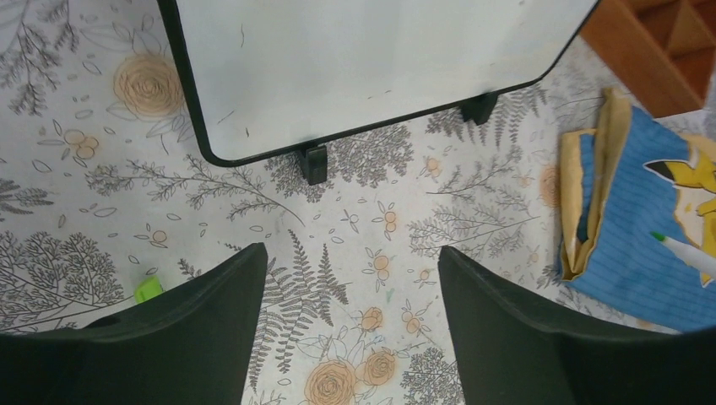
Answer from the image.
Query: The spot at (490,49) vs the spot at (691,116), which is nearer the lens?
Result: The spot at (490,49).
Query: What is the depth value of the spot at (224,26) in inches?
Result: Around 5.9 inches.
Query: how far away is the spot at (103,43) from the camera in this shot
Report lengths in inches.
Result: Around 8.3 inches.
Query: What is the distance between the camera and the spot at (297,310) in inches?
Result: Around 10.1 inches.
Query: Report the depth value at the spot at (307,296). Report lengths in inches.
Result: Around 10.2 inches.
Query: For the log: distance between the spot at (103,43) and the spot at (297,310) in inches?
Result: Around 8.1 inches.
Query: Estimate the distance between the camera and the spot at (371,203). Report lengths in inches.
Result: Around 11.2 inches.
